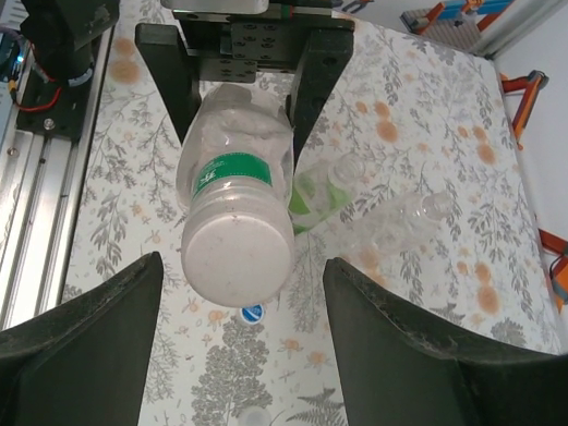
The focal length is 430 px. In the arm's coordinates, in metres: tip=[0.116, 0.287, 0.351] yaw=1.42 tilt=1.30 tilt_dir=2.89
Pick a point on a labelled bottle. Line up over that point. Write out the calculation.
Labelled bottle: at (233, 185)
Where the gripper would land: (241, 265)
Offset right in the picture ≈ -0.004 m
Offset up in the picture ≈ 0.029 m
Picture right, in the arm's axes = (cos(yaw), sin(yaw)) = (cos(1.42), sin(1.42)) = (0.150, 0.989)
Picture up, in the arm's axes = (-sin(yaw), cos(yaw)) = (-0.989, 0.150)
Move = offset right × picture right + offset up × picture up = -0.004 × (0.150, 0.989) + 0.029 × (-0.989, 0.150) = (-0.029, 0.000) m
New position = tip + move = (0.116, 0.287) + (-0.029, 0.000) = (0.087, 0.287) m
Length of the move = √((-0.029)² + 0.000²) = 0.029 m
Lined up before moving (within 0.02 m)? 0.029 ≥ 0.02, so no
